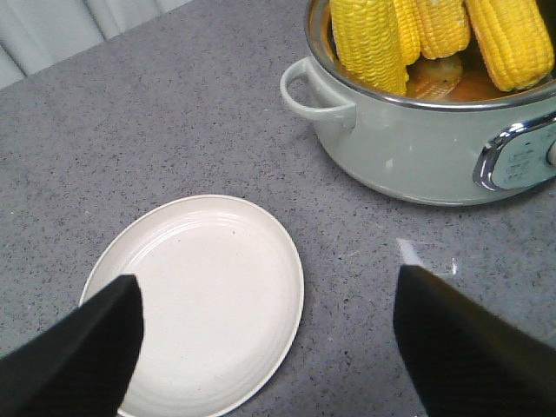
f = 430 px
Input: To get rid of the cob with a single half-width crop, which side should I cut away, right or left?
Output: right
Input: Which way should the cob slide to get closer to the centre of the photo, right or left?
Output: left
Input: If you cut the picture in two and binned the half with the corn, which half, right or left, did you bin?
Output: right
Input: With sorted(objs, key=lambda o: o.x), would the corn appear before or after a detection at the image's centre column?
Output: after
